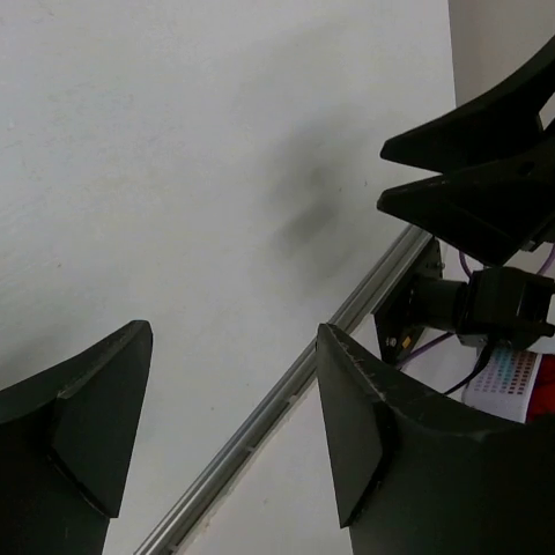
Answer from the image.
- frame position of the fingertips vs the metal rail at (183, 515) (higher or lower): higher
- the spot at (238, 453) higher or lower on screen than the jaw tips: lower
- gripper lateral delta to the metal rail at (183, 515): 4 cm left
